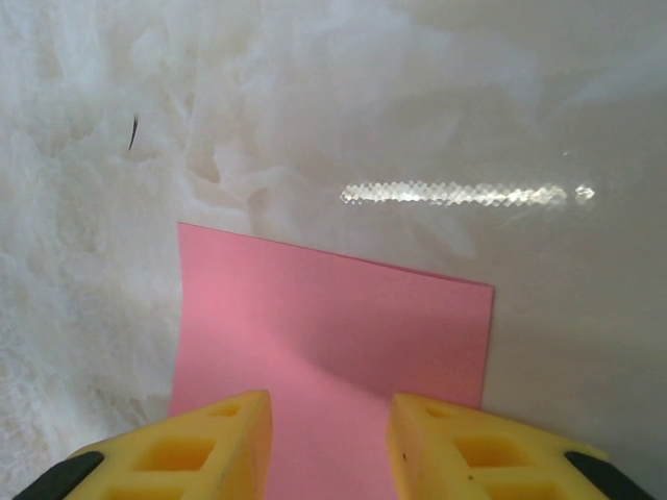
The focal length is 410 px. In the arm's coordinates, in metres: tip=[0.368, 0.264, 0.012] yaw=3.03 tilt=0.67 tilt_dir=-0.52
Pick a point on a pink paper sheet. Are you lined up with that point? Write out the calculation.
Pink paper sheet: pixel (331, 332)
Where the gripper would land if lowered vertically: (352, 396)
Offset right in the picture ≈ -0.006 m
Offset up in the picture ≈ 0.014 m
Picture right, in the arm's axes = (cos(yaw), sin(yaw)) = (cos(3.03), sin(3.03)) = (-0.994, 0.111)
Picture up, in the arm's axes = (-sin(yaw), cos(yaw)) = (-0.111, -0.994)
Move = offset right × picture right + offset up × picture up = -0.006 × (-0.994, 0.111) + 0.014 × (-0.111, -0.994) = (0.004, -0.015) m
New position = tip + move = (0.368, 0.264) + (0.004, -0.015) = (0.372, 0.249) m
Distance to move = √(0.004² + (-0.015)²) = 0.016 m
Lined up (within 0.02 m)? 0.016 < 0.02, so yes
